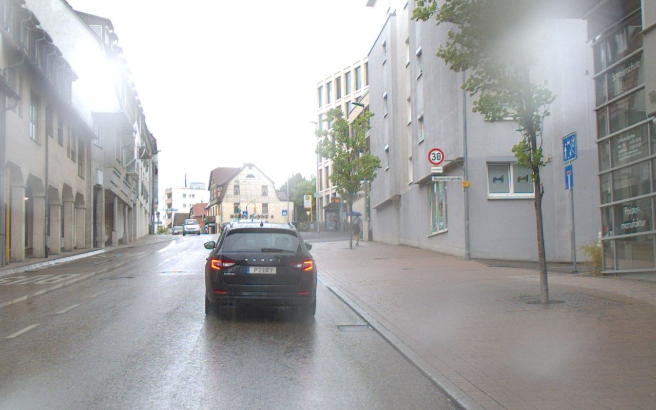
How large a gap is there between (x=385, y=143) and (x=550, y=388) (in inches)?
1485

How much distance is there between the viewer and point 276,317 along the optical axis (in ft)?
39.8

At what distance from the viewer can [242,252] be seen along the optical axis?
39.7 feet

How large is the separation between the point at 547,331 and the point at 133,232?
172ft

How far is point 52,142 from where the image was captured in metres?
36.9

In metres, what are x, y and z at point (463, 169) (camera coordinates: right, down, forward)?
(4.71, -1.21, 29.39)

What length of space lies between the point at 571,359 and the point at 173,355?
14.2 ft

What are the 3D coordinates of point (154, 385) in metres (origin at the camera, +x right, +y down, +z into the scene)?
(-1.62, 1.60, 7.63)

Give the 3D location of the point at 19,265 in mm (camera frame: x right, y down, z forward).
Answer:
(-11314, 2096, 29783)

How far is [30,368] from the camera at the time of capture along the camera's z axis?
8591mm

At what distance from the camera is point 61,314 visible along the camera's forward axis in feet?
45.2

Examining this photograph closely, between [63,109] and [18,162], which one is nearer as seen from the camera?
[18,162]

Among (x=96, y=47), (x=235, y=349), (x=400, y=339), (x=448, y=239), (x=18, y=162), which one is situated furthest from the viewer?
(x=96, y=47)

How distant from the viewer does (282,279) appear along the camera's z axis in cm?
1211

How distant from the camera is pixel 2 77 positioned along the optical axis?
28.5 metres

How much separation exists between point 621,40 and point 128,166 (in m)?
39.7

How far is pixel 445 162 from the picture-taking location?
2963 cm

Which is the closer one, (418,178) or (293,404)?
(293,404)

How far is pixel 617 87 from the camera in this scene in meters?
19.0

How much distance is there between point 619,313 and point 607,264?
7.28m

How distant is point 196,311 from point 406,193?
28254 millimetres

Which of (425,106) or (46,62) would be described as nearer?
(425,106)

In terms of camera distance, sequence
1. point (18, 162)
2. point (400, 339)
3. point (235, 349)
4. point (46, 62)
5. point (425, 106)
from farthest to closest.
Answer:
point (46, 62) > point (425, 106) > point (18, 162) > point (400, 339) > point (235, 349)
